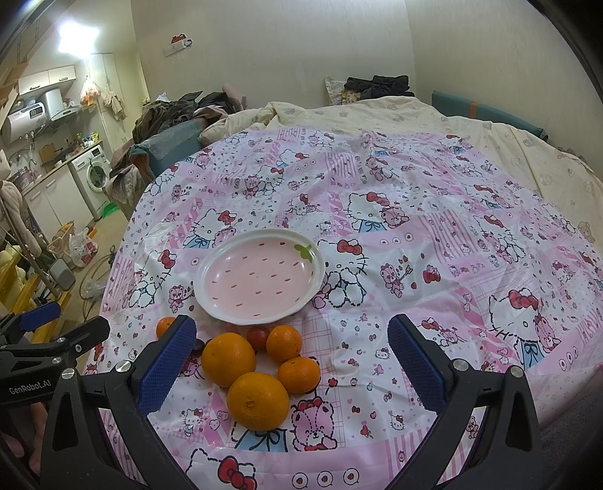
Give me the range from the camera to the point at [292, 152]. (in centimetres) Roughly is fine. 70
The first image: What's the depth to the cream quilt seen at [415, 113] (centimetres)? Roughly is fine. 94
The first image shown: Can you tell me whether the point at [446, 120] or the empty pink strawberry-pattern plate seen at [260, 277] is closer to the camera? empty pink strawberry-pattern plate seen at [260, 277]
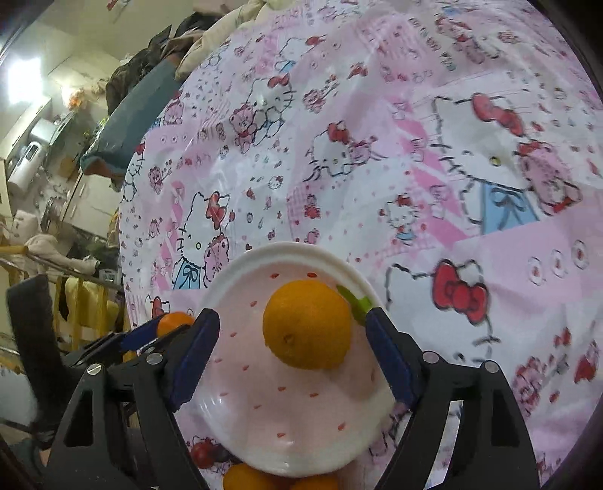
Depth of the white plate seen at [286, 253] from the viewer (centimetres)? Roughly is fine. 19
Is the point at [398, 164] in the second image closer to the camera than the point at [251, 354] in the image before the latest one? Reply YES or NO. YES.
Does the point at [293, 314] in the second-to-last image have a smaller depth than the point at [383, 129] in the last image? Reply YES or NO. NO.
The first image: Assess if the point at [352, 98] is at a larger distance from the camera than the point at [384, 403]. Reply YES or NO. YES.
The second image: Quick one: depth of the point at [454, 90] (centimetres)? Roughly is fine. 14
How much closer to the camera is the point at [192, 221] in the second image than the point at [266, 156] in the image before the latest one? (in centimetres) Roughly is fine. 35
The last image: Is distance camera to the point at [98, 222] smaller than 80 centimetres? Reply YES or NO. NO.
